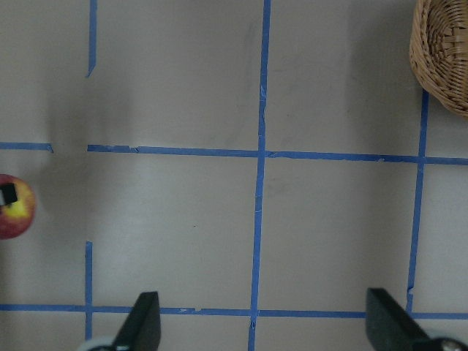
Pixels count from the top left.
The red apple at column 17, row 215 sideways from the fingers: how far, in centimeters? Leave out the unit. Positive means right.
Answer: -27.7
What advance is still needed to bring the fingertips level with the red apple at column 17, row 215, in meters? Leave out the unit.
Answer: 0.249
